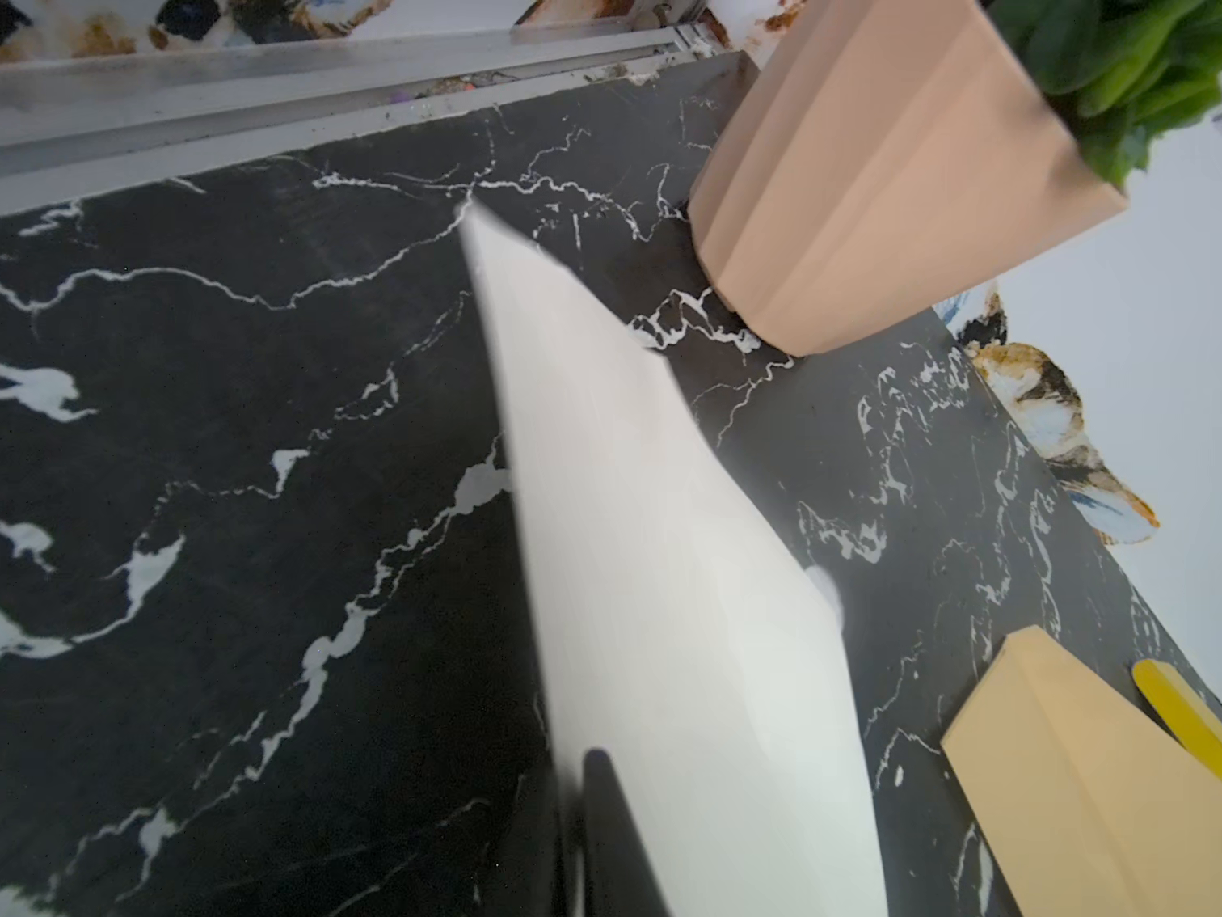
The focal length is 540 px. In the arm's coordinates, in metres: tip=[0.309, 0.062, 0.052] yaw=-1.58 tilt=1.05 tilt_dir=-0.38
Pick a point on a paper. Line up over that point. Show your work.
Paper: at (1125, 843)
Spot straight below the gripper: (474, 778)
Gap right in the image: about 0.335 m
Gap up in the image: about -0.030 m
Image right, in the arm's axes = (cos(yaw), sin(yaw)) = (cos(-1.58), sin(-1.58)) = (-0.009, -1.000)
Image up, in the arm's axes = (-sin(yaw), cos(yaw)) = (1.000, -0.009)
Move = gap right * image right + gap up * image up = 0.335 * (-0.009, -1.000) + (-0.030) * (1.000, -0.009) = (-0.033, -0.335) m
New position = tip + move = (0.309, 0.062) + (-0.033, -0.335) = (0.276, -0.273) m
Length of the move = sqrt((-0.033)^2 + (-0.335)^2) = 0.337 m
Lined up before the move (within 0.02 m)? 0.337 >= 0.02, so no
